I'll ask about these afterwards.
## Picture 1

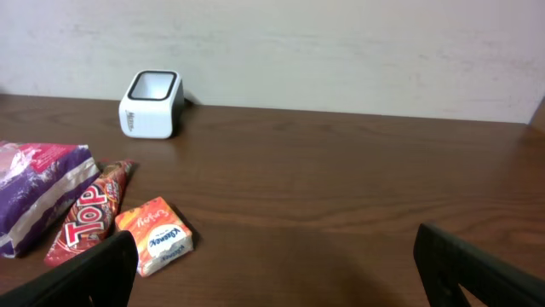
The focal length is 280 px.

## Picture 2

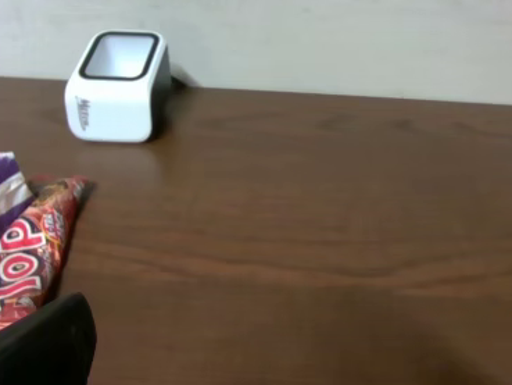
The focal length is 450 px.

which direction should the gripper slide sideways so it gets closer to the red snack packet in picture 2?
left
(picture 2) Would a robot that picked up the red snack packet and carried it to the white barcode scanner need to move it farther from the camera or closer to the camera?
farther
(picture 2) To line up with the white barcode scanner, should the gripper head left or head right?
left
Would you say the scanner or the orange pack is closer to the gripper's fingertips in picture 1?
orange pack
